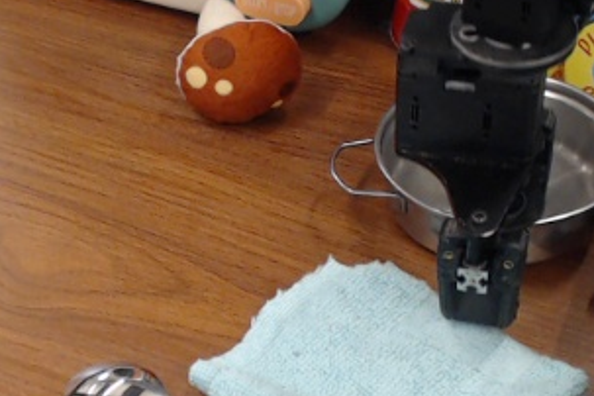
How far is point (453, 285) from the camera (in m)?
0.43
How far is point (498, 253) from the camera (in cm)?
40.4
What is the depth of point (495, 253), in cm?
40.4
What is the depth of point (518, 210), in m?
0.47
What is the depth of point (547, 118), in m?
0.45
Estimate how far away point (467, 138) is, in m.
0.41
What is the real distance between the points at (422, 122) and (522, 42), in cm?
4.7
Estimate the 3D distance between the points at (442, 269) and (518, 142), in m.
0.05
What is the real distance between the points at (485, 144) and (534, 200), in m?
0.07
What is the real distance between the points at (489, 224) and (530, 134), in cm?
3.6
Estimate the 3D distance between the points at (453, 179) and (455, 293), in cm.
5.0
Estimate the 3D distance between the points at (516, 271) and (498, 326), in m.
0.03
